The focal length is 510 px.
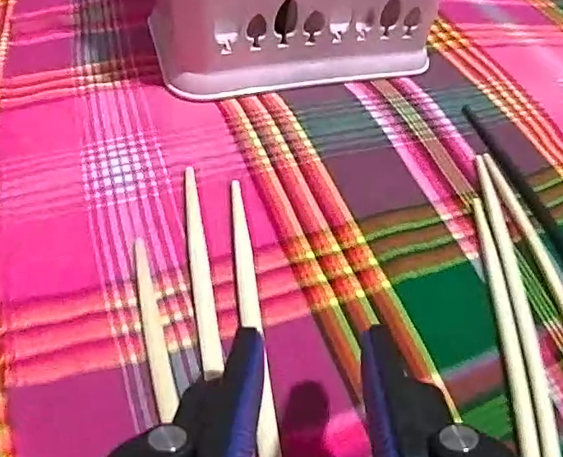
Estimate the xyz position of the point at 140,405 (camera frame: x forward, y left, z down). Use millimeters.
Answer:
(142, 43, 53)

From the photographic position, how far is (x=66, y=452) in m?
0.129

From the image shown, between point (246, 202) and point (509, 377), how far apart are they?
116 mm

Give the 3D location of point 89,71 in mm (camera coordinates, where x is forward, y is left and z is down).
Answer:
(238, 99, -79)

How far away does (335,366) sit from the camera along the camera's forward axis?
0.156m

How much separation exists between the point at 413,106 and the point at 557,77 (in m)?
0.126

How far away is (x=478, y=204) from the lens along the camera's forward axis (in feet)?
0.665

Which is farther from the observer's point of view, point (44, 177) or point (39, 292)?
point (44, 177)

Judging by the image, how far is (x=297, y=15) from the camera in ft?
0.710

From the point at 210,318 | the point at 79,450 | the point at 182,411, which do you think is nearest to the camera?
the point at 182,411

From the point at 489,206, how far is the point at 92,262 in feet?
0.525

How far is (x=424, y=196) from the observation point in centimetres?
20.5

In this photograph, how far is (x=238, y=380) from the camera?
9.8 cm

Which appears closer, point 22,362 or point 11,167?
point 22,362

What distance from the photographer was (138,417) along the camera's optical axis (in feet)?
0.456

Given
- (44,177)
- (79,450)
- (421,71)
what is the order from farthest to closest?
(421,71) > (44,177) > (79,450)

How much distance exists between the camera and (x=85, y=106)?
21.9 cm

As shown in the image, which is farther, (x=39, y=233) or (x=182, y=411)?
(x=39, y=233)

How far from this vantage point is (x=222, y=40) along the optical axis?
214 millimetres

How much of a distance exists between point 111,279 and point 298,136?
101 millimetres

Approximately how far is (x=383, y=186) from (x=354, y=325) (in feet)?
0.215

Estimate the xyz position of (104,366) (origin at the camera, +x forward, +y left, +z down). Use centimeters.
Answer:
(14.8, 5.5, 4.3)
